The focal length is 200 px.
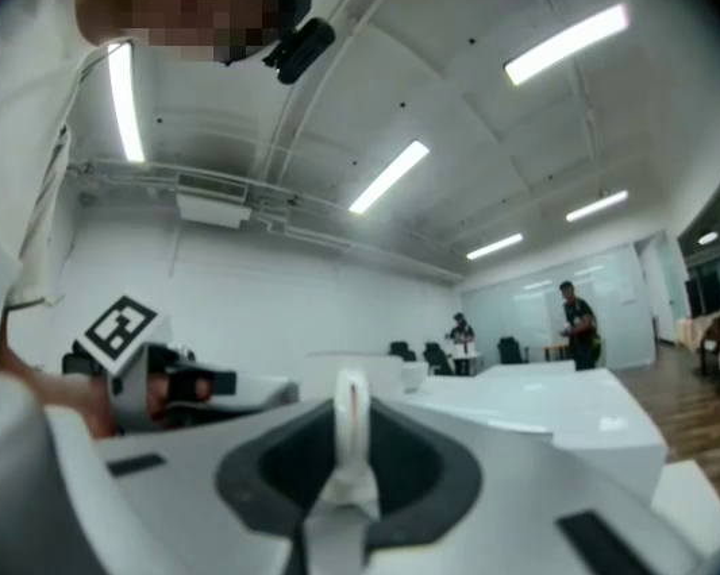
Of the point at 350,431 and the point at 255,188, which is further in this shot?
the point at 255,188

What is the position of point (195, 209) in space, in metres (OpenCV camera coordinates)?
(-2.281, -1.129, 2.296)

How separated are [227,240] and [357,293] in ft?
8.172

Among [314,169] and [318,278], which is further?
[318,278]

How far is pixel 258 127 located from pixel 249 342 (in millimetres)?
2818

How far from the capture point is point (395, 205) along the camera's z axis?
3.945 m

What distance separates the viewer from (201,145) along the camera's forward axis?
1979 mm

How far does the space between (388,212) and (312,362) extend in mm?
4406

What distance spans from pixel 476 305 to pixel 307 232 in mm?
4668

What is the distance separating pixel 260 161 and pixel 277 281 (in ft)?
5.934

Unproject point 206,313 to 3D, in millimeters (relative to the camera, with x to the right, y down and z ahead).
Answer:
(-2193, 349, 2460)

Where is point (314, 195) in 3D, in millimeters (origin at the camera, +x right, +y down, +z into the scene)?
(-815, -1682, 3493)

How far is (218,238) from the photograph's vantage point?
9.374 ft

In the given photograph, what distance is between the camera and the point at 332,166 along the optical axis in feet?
9.592

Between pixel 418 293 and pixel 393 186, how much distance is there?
100.21 inches

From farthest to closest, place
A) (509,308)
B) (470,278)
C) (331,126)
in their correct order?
(470,278) → (509,308) → (331,126)

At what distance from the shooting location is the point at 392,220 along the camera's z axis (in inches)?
174.42

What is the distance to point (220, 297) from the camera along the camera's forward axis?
264.4cm

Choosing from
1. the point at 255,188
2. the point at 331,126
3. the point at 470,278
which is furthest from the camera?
the point at 470,278

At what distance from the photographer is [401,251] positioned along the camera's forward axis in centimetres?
445.7

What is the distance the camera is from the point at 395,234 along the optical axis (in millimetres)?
4521

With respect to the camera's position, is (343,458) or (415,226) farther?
(415,226)

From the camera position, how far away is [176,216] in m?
2.549
